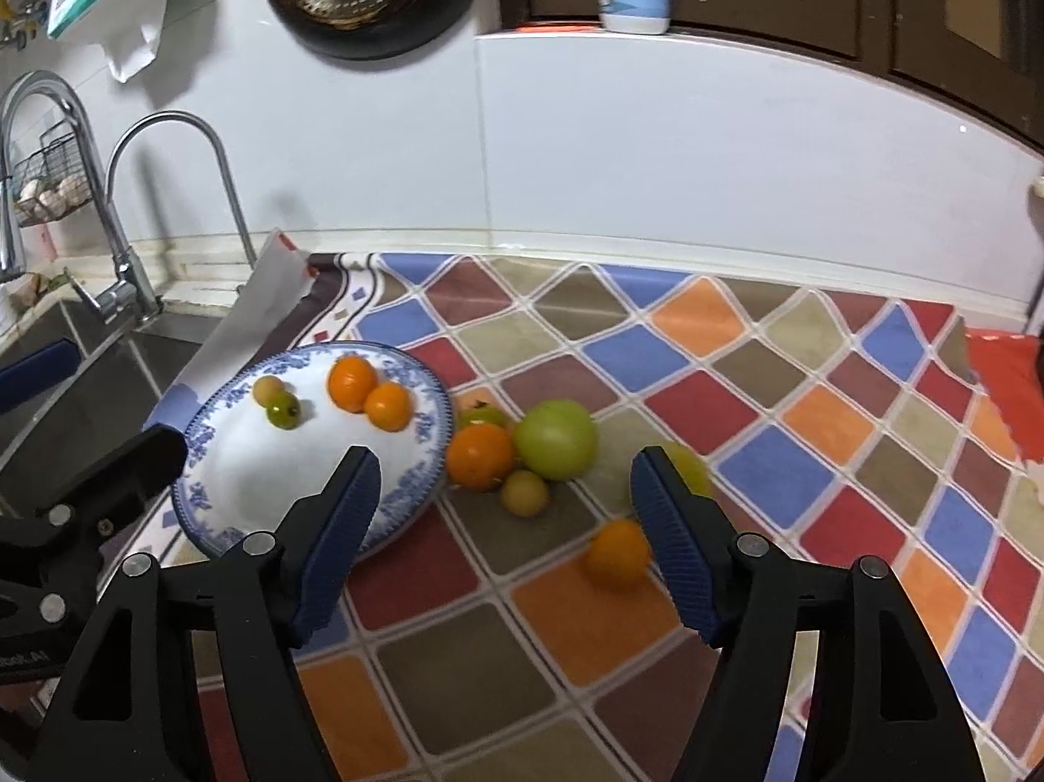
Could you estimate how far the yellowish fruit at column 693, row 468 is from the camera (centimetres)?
22.5 centimetres
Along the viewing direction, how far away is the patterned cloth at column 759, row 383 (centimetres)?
33.1 centimetres
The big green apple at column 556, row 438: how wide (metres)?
0.048 metres
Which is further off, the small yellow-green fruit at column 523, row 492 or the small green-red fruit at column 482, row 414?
the small green-red fruit
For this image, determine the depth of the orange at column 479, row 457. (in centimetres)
25.5 centimetres
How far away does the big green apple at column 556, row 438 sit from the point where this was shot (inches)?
10.0 inches
